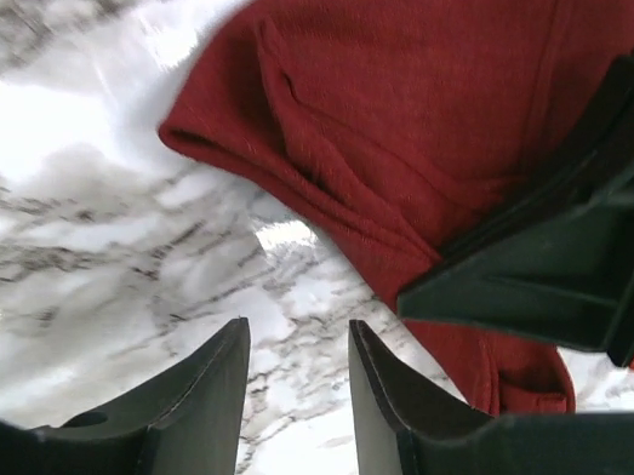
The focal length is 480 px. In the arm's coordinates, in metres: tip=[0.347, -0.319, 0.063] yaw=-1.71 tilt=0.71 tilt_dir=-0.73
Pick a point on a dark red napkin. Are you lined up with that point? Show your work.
Dark red napkin: pixel (386, 102)
Spot straight below the gripper: (257, 291)
Error right in the picture: about 0.054 m
Error up in the picture: about 0.070 m
Picture right, in the arm's axes = (cos(yaw), sin(yaw)) = (cos(-1.71), sin(-1.71)) = (-0.139, -0.990)
Picture up, in the arm's axes = (-sin(yaw), cos(yaw)) = (0.990, -0.139)
Move = error right * picture right + error up * picture up = 0.054 * (-0.139, -0.990) + 0.070 * (0.990, -0.139) = (0.062, -0.063) m
Goal = tip + move = (0.347, -0.319) + (0.062, -0.063) = (0.409, -0.382) m
Length of the move = sqrt(0.062^2 + (-0.063)^2) = 0.088 m
Lined up (within 0.02 m)? 0.088 >= 0.02, so no
